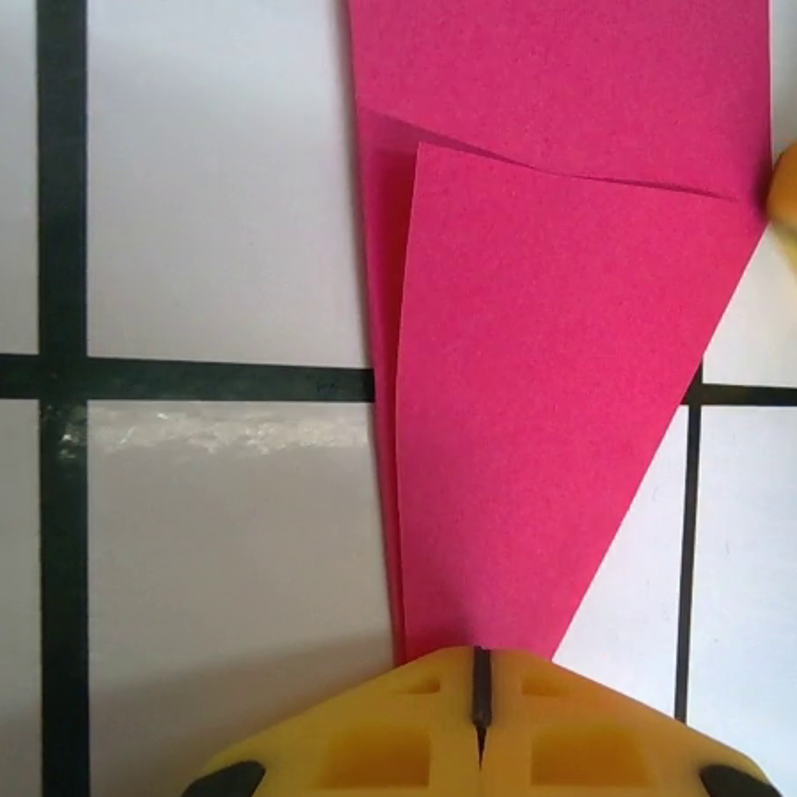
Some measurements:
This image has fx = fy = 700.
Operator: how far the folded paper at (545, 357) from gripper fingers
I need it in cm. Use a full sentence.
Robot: Measured from the fingertips, the folded paper at (545, 357) is 4.6 cm away.
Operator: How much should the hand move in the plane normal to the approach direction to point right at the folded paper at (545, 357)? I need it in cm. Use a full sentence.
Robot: The alignment correction needed for the folded paper at (545, 357) in the gripper's own frame is 0.9 cm to the right and 3.7 cm up.
